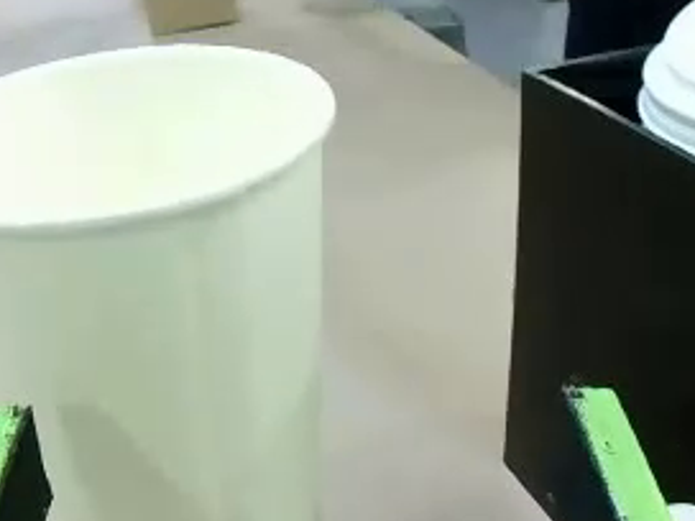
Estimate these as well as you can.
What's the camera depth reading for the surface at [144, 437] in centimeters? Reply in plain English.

Roughly 16.6 centimeters from the viewpoint.

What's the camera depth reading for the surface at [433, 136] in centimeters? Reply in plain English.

Roughly 56.4 centimeters from the viewpoint.

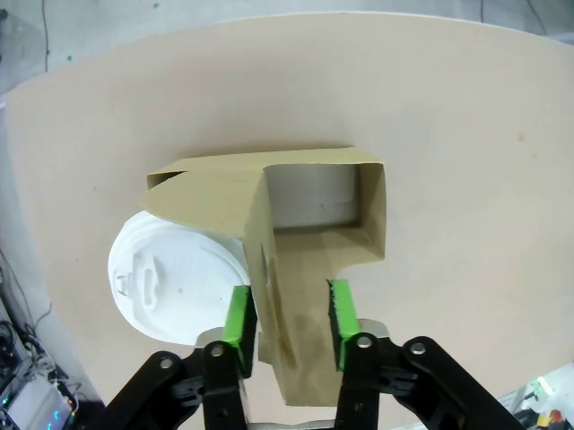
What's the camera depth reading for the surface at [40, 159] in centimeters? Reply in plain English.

Roughly 30.6 centimeters from the viewpoint.

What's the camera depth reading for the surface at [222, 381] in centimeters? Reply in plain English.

Roughly 8.7 centimeters from the viewpoint.

